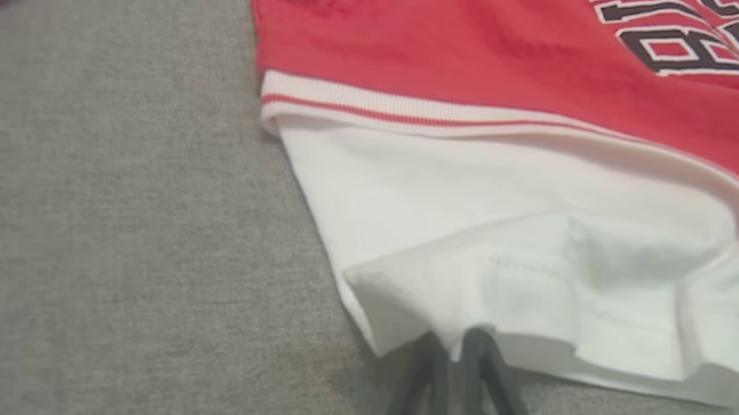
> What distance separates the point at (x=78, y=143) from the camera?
14.9cm
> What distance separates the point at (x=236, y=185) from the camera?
14.7cm
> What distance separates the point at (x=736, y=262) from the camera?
13.8cm
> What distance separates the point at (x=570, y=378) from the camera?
12.7cm
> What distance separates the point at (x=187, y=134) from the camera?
15.6cm
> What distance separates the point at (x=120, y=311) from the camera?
12.3cm
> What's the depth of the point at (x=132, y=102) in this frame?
16.0cm
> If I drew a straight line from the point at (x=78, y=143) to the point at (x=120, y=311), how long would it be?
4.8cm
